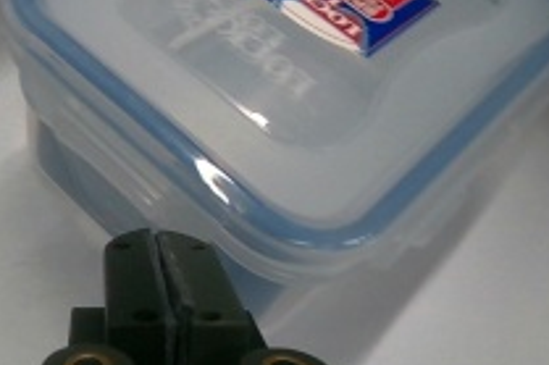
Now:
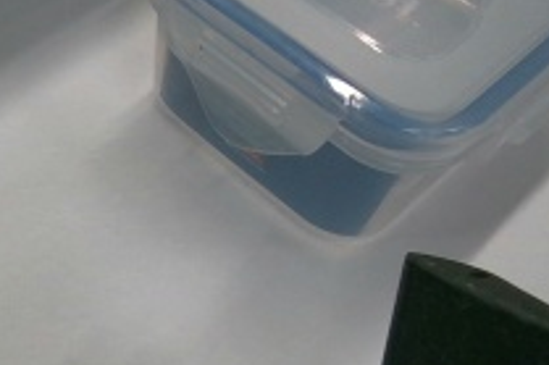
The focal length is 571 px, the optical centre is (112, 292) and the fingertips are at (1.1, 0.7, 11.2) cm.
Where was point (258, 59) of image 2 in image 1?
[129, 139]
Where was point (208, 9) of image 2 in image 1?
[72, 72]
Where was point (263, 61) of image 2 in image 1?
[135, 143]
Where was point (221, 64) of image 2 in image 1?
[88, 140]
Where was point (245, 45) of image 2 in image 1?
[114, 122]
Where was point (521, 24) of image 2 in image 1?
[422, 115]
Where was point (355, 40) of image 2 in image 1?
[242, 122]
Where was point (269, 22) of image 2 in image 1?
[142, 96]
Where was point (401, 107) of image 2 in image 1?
[290, 211]
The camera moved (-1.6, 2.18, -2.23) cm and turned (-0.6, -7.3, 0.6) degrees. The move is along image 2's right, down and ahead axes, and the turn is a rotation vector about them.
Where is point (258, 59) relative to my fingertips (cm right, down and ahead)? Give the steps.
Same point in image 1: (129, 139)
Lens distortion: small
With the camera's turn undone = (129, 139) rotated by (0.6, 7.3, -0.6) degrees = (201, 130)
Shift in y = 130 - 59 = 71 px
Pixels from centre = 130 - 292 = -162 px
Depth = (focal length * move down - pixels from centre * move ahead) / shift = (571 * 2.18 - (-162) * (-2.23)) / 71 = (1244.78 - 361.26) / 71 = 883.52 / 71 = 12.4 cm
Right of the camera = (x - centre x) * depth / focal length = (258 - 112) * 12.4 / 571 = 3.2 cm
Down from the camera = (y - centre y) * depth / focal length = (59 - 292) * 12.4 / 571 = -5.1 cm
Offset = (right, down, depth) - fingertips = (3.2, -5.1, 12.4) - (1.1, 0.7, 11.2) = (2.1, -5.8, 1.2) cm
Would the fingertips close on that exact spot? no
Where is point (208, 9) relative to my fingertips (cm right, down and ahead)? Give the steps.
Same point in image 1: (72, 72)
Lens distortion: small
With the camera's turn undone = (72, 72) rotated by (0.6, 7.3, -0.6) degrees = (142, 65)
Shift in x = 142 - 208 = -66 px
Pixels from centre = 142 - 112 = 30 px
Depth = (focal length * move right - pixels from centre * move ahead) / shift = (571 * (-1.6) - 30 * (-2.23)) / (-66) = (-913.6 - (-66.9)) / (-66) = -846.7 / (-66) = 12.8 cm
Right of the camera = (x - centre x) * depth / focal length = (208 - 112) * 12.8 / 571 = 2.2 cm
Down from the camera = (y - centre y) * depth / focal length = (9 - 292) * 12.8 / 571 = -6.3 cm
Offset = (right, down, depth) - fingertips = (2.2, -6.3, 12.8) - (1.1, 0.7, 11.2) = (1.1, -7.0, 1.6) cm
Would the fingertips close on that exact spot? no
